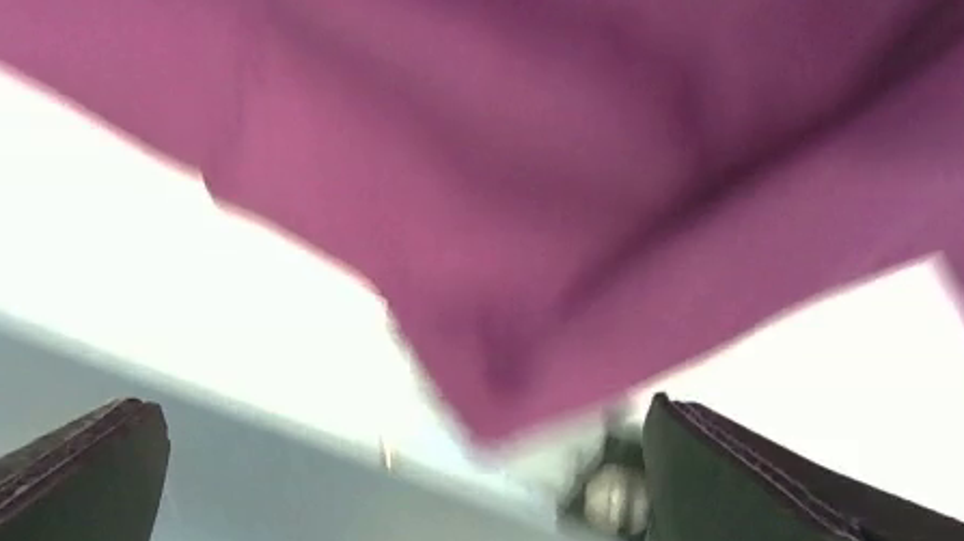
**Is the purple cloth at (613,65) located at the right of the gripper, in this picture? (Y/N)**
Y.

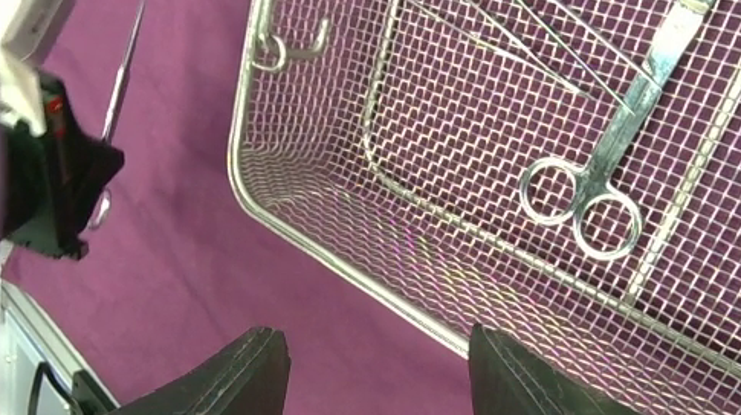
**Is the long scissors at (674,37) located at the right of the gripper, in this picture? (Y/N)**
Y.

